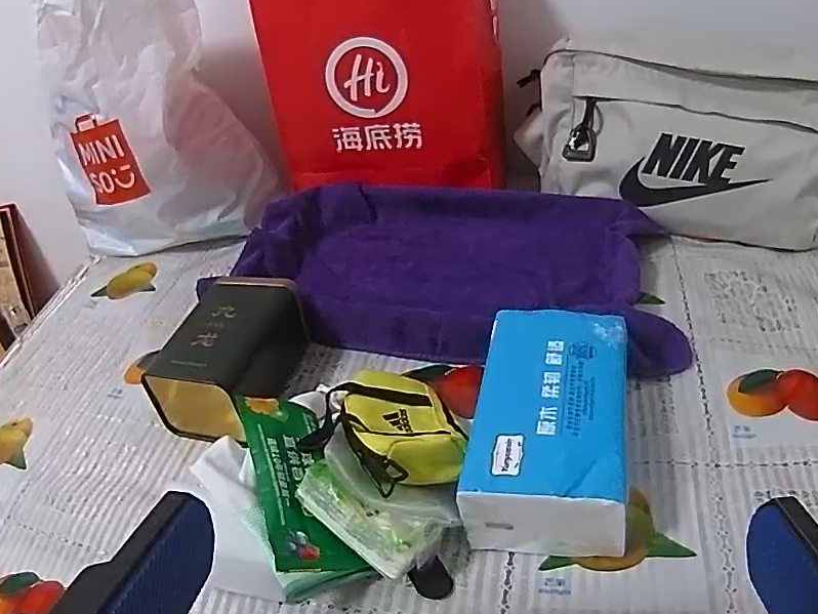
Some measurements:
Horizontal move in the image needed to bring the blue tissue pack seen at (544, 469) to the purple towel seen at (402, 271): left.
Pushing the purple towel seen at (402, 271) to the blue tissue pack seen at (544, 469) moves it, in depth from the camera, closer
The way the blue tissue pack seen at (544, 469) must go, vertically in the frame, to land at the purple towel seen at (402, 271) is up.
